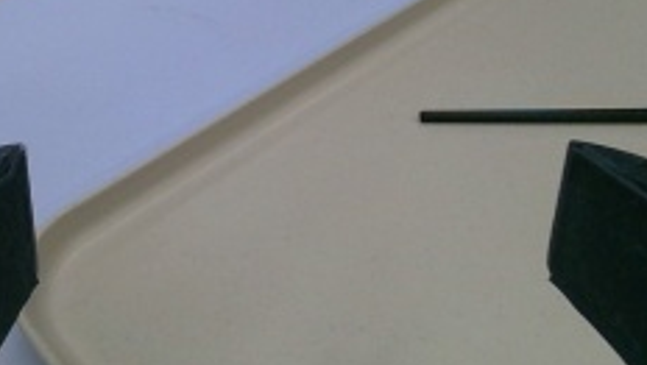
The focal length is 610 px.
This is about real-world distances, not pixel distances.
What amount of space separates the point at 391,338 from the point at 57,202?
0.422 ft

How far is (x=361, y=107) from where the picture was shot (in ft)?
0.851

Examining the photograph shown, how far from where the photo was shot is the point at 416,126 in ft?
0.815

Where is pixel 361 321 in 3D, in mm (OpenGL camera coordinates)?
(10, -39, -179)

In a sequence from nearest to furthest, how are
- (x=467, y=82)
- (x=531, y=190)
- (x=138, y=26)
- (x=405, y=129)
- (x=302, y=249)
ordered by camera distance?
(x=302, y=249) < (x=531, y=190) < (x=405, y=129) < (x=467, y=82) < (x=138, y=26)

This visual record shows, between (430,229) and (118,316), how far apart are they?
0.103 metres

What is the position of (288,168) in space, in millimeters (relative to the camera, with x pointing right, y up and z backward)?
(-14, 5, -229)

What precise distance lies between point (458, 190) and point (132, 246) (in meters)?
0.114

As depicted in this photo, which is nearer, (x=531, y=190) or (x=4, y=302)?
(x=4, y=302)

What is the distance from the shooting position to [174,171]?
0.725 feet

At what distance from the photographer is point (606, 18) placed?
0.316 metres

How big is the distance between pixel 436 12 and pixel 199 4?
0.132m

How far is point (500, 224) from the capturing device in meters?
0.209

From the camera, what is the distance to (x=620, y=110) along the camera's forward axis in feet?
0.822

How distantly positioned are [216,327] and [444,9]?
0.218m

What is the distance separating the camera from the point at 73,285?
0.184m

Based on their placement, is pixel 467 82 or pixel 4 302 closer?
pixel 4 302

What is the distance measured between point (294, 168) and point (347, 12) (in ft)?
0.443

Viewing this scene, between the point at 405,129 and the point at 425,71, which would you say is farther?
the point at 425,71

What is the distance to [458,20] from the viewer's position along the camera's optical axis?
31.6cm

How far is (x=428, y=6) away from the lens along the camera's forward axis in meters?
0.315

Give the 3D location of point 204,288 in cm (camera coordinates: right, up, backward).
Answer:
(-3.7, -3.3, -18.6)

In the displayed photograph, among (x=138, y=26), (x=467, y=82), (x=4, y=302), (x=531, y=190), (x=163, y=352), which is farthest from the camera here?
(x=138, y=26)
